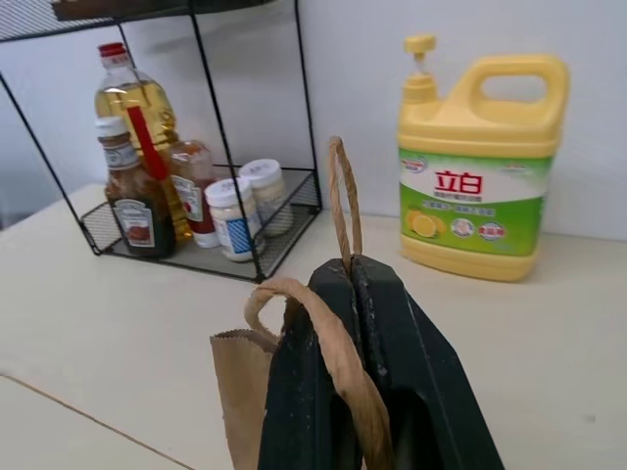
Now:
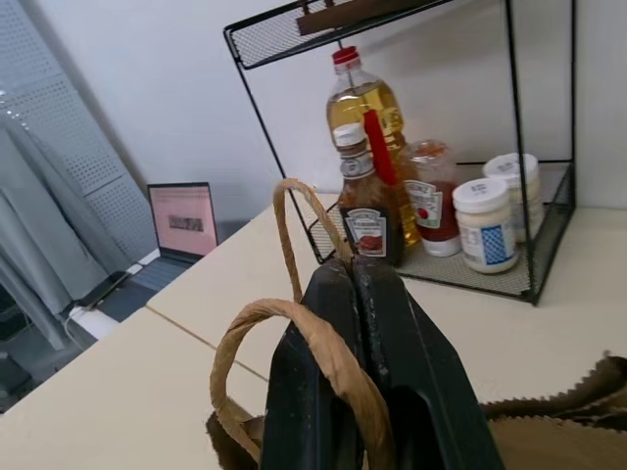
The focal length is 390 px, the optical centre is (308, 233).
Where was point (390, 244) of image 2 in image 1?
[157, 235]
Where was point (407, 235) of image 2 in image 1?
[179, 228]
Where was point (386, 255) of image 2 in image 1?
[155, 245]
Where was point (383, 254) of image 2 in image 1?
[152, 244]
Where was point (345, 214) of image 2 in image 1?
[113, 205]
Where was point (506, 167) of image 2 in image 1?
[255, 170]
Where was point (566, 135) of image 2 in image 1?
[309, 149]
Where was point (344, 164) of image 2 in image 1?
[106, 154]
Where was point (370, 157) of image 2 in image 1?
[136, 151]
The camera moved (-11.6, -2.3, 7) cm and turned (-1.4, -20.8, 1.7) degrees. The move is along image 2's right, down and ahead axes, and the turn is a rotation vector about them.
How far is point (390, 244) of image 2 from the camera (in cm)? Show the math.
In image 1: (157, 235)
Lens distortion: small
With the camera's turn undone = (157, 235) rotated by (1.4, 20.8, -1.7) degrees = (305, 228)
Shift in x = 305 - 390 = -85 px
Pixels from centre = 305 - 308 = -3 px
Depth = (focal length * move right - pixels from centre * move ahead) / shift = (390 * (-11.6) - (-3) * 7) / (-85) = (-4524 - (-21)) / (-85) = -4503 / (-85) = 53.0 cm
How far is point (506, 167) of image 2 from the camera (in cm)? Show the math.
In image 1: (255, 170)
Lens distortion: small
With the camera's turn undone = (255, 170) rotated by (1.4, 20.8, -1.7) degrees = (396, 158)
Shift in x = 396 - 506 = -110 px
Pixels from centre = 396 - 308 = 88 px
Depth = (focal length * move right - pixels from centre * move ahead) / shift = (390 * (-11.6) - 88 * 7) / (-110) = (-4524 - 616) / (-110) = -5140 / (-110) = 46.7 cm
